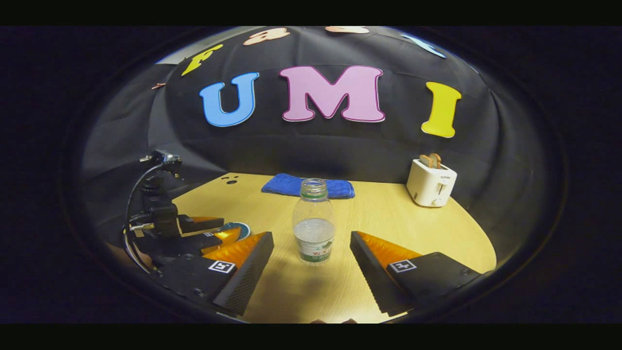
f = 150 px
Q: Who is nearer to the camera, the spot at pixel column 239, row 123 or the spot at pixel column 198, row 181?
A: the spot at pixel column 239, row 123
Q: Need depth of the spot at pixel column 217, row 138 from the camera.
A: 58.7 cm
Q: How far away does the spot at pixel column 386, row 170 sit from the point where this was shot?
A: 57.3 cm
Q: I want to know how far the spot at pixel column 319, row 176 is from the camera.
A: 66.2 cm
